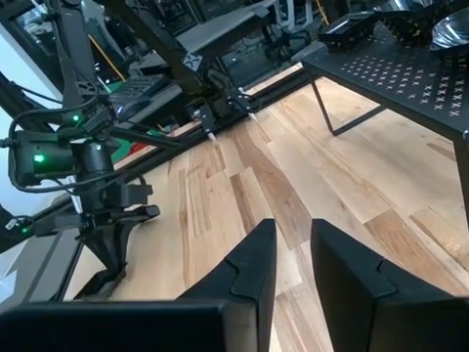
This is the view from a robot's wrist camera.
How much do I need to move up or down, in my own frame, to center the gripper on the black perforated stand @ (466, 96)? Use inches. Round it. 1 up
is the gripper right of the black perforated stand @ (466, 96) nope
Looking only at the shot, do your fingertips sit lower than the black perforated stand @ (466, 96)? yep
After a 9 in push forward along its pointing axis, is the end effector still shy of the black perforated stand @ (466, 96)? nope
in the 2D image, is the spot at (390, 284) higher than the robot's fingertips nope
